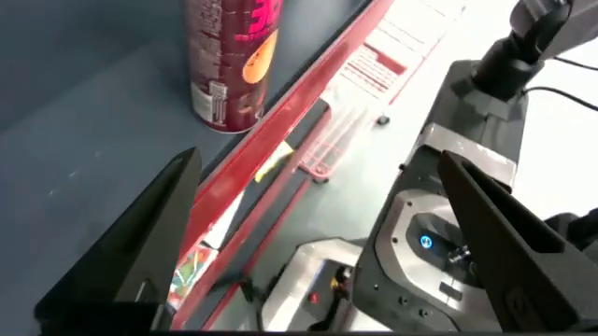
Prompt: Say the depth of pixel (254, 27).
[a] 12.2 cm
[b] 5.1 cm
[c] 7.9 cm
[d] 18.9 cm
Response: [d] 18.9 cm

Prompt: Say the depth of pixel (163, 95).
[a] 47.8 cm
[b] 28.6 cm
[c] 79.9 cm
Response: [b] 28.6 cm

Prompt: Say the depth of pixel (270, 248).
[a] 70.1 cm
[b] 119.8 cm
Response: [b] 119.8 cm

